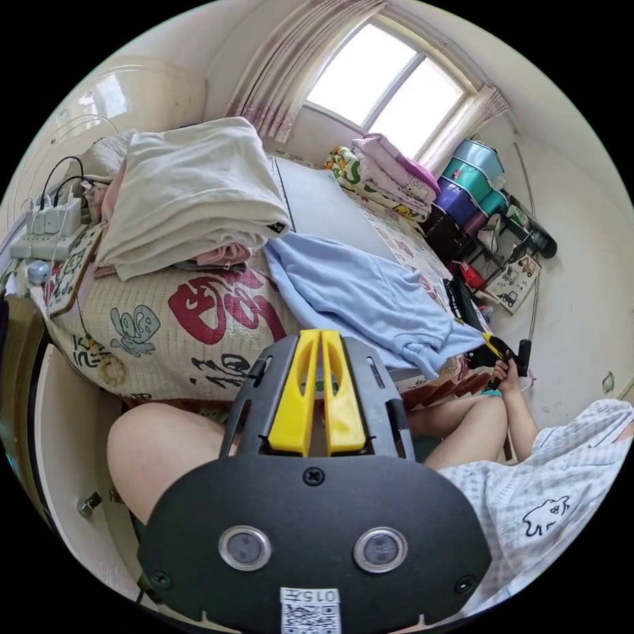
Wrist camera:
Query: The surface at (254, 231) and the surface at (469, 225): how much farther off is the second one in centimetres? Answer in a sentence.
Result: From the viewpoint, the surface at (469, 225) is farther than the surface at (254, 231) by approximately 142.3 centimetres.
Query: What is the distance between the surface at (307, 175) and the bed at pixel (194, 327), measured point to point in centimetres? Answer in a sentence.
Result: A string stretched from the surface at (307, 175) to the bed at pixel (194, 327) would measure 126.8 centimetres.
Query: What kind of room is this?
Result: A bedroom
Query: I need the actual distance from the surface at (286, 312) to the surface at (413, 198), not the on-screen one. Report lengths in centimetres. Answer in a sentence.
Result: The distance of the surface at (286, 312) from the surface at (413, 198) is about 169.9 centimetres.
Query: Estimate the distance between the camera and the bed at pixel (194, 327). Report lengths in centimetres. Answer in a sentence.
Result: The camera depth at the bed at pixel (194, 327) is 24.5 centimetres.
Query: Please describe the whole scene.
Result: A black gripper with yellow fingers points toward a bed with a patterned cover, where a light blue garment is spread out near a pile of folded pale cloth. Behind the bed are a bright window with curtains, a stack of folded bedding and a stack of coloured bins. A person with bare knees and a checked garment sits in front of the bed, holding another tool with yellow on it.
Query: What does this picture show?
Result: A fisheye view from a gripper with yellow fingers shows a person sitting beside a bed that has folded cloth and a light blue garment on it.
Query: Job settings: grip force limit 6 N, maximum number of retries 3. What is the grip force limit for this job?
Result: The grip force limit is 6 N.
